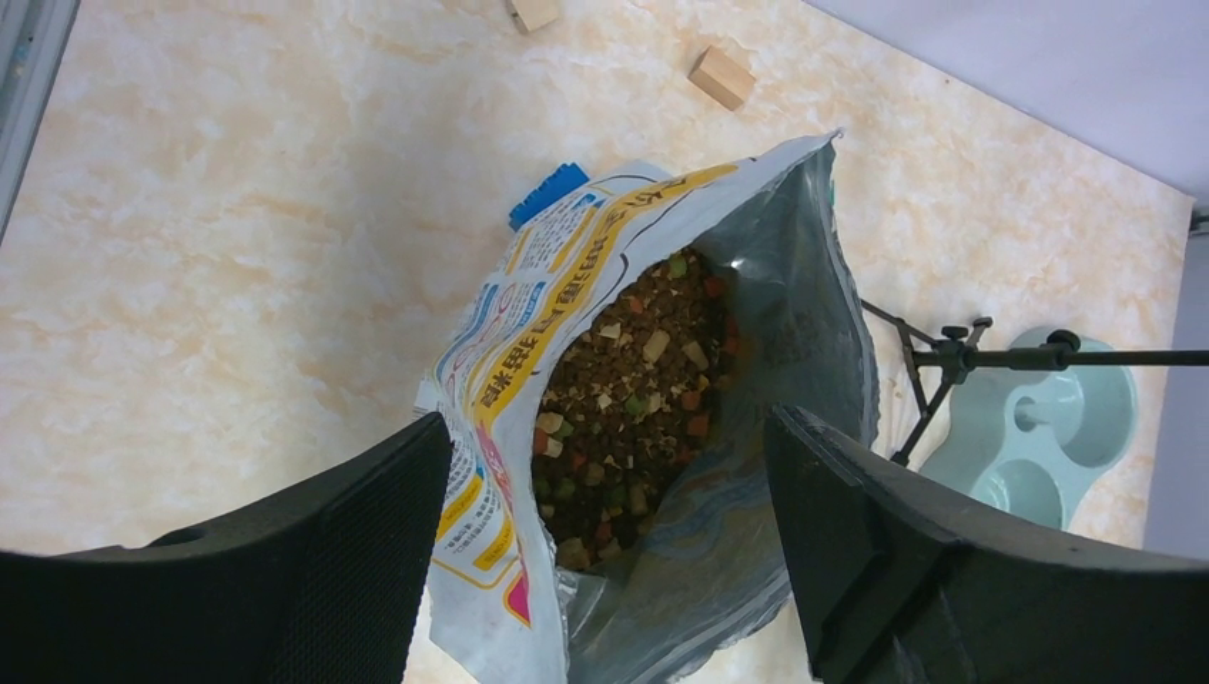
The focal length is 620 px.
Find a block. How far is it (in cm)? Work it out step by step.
Position in the image: (719, 77)
Opposite edges: (699, 60), (746, 97)
Size in pixels = sqrt((746 - 699)^2 + (97 - 60)^2) = 60 px
Actual size: about 5.1 cm
Depth = focal length * actual size / size in pixels = 620 * 5.1 / 60 = 52.7 cm
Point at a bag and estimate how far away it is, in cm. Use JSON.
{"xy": [628, 620], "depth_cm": 23.9}
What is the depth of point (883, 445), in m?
0.599
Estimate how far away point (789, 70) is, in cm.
57.1
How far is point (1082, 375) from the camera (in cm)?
66.3
